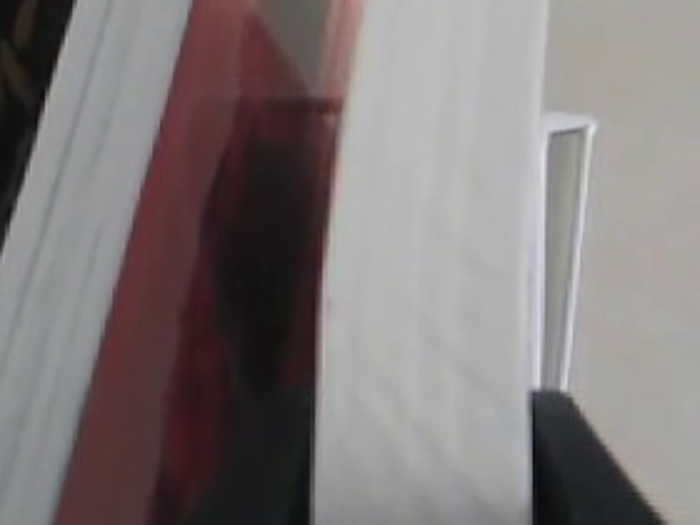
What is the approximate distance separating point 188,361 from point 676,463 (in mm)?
203

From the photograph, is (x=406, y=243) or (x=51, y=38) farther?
(x=51, y=38)

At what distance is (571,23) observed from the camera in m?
0.390

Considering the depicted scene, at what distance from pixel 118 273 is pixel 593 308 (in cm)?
23.0

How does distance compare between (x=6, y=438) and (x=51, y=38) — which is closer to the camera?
(x=6, y=438)

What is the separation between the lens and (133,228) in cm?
15.2

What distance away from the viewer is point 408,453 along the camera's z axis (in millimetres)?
89

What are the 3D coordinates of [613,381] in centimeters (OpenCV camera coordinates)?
(7.4, 3.3, 34.8)

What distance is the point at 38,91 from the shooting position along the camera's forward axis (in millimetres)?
205

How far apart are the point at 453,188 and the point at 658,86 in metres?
0.301

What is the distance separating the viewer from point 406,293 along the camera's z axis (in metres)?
0.091

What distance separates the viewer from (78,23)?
164mm

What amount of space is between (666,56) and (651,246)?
2.54 inches

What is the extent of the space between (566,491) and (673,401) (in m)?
0.261

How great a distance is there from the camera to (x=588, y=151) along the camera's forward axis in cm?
37.2

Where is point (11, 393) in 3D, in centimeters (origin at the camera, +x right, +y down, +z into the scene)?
(-3.8, 1.5, 14.5)

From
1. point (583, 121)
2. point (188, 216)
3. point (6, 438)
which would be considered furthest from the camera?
point (583, 121)

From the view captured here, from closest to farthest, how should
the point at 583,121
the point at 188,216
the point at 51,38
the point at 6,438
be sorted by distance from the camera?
the point at 6,438 < the point at 188,216 < the point at 51,38 < the point at 583,121

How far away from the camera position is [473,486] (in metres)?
0.088

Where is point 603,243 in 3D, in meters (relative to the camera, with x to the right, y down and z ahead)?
(0.075, -0.005, 0.363)

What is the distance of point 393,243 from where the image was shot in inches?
3.63

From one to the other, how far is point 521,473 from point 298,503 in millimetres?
17

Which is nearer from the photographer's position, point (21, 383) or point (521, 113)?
point (521, 113)
